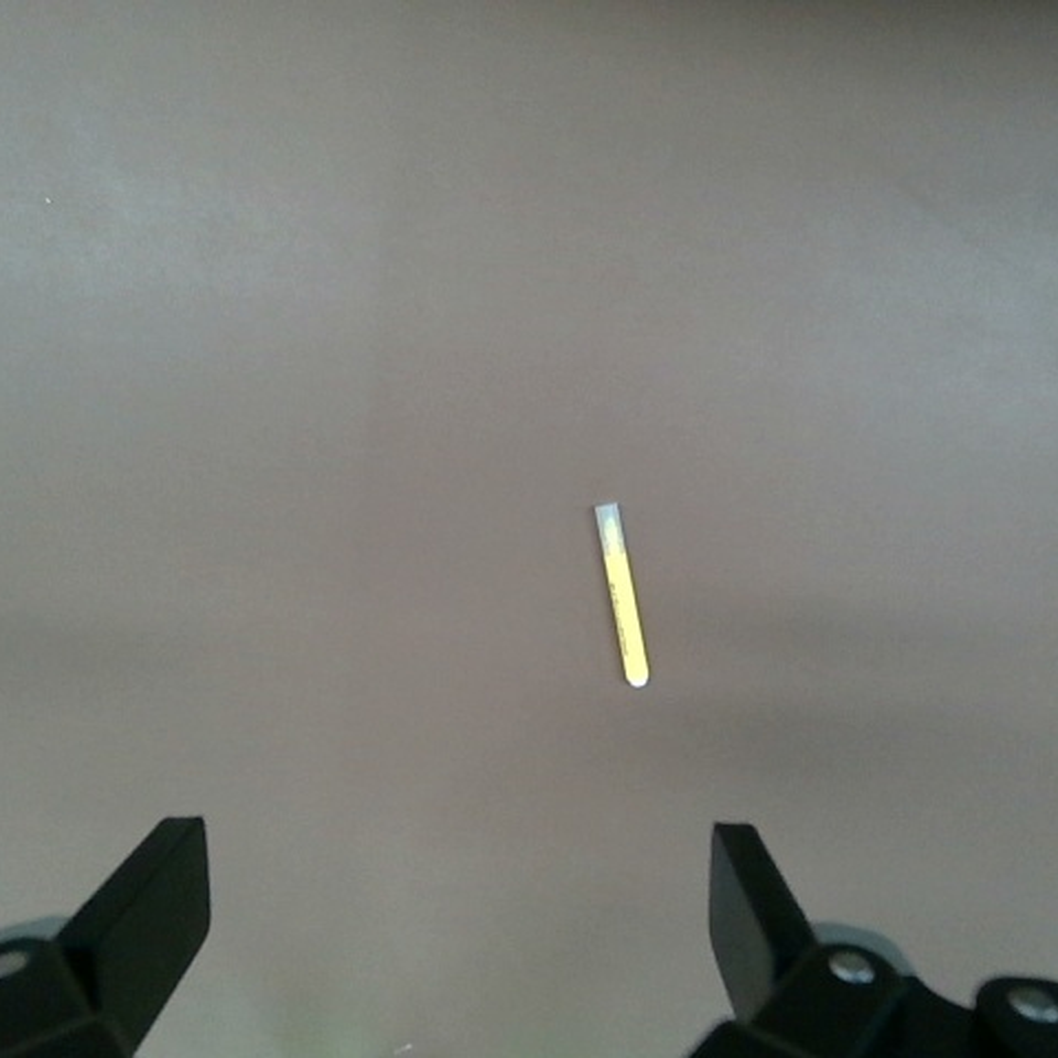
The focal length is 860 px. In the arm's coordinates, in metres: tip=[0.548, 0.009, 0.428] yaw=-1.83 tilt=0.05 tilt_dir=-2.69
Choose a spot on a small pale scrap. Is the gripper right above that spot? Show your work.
Small pale scrap: at (611, 523)
Where the gripper would land: (484, 525)
Gap right in the image: about 0.088 m
Gap up in the image: about 0.000 m
Image right, in the arm's axes = (cos(yaw), sin(yaw)) = (cos(-1.83), sin(-1.83)) = (-0.256, -0.967)
Image up, in the arm's axes = (-sin(yaw), cos(yaw)) = (0.967, -0.256)
Move = gap right * image right + gap up * image up = 0.088 * (-0.256, -0.967) + 0.000 * (0.967, -0.256) = (-0.023, -0.085) m
New position = tip + move = (0.548, 0.009) + (-0.023, -0.085) = (0.525, -0.076) m
Distance to move = sqrt((-0.023)^2 + (-0.085)^2) = 0.088 m
Lined up (within 0.02 m)? 0.088 >= 0.02, so no
